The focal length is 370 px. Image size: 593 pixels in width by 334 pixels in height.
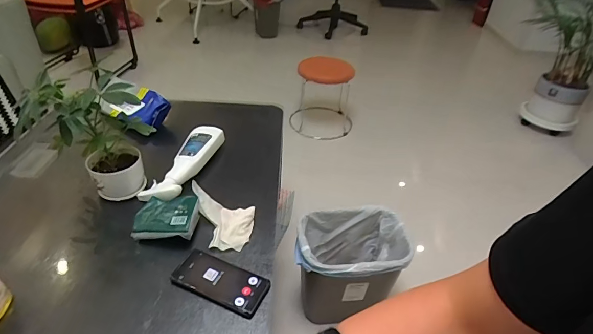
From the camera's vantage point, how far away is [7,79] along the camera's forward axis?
1509mm

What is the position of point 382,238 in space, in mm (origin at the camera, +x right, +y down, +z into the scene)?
(256, 214, 1087)

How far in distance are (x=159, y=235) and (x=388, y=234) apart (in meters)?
0.653

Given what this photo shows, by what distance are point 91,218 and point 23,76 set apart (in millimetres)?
1239

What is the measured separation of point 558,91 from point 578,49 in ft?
0.800

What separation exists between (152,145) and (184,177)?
0.289 meters

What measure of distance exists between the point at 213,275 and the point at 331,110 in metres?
1.772

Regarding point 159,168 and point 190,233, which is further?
point 159,168

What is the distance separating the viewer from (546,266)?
27.1 cm

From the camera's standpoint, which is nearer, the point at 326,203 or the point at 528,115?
the point at 326,203

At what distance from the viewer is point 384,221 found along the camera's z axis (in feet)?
3.546

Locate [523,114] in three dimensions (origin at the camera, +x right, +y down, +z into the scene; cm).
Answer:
(149.9, -34.6, 240.8)

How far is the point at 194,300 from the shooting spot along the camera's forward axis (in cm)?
62.2

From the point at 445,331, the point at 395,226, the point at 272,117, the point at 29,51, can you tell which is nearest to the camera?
the point at 445,331

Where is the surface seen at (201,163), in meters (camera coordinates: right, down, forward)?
(-0.222, -0.009, 0.849)

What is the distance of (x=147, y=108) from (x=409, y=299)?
87.8 centimetres

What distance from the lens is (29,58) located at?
1597 millimetres

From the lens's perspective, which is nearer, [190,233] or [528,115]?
[190,233]

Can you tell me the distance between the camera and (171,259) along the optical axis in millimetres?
689

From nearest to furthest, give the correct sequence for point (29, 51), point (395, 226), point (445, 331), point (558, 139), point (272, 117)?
point (445, 331) < point (395, 226) < point (272, 117) < point (29, 51) < point (558, 139)

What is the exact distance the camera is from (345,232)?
3.615 ft

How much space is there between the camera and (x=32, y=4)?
1.768 metres

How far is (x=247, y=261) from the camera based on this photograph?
27.47 inches
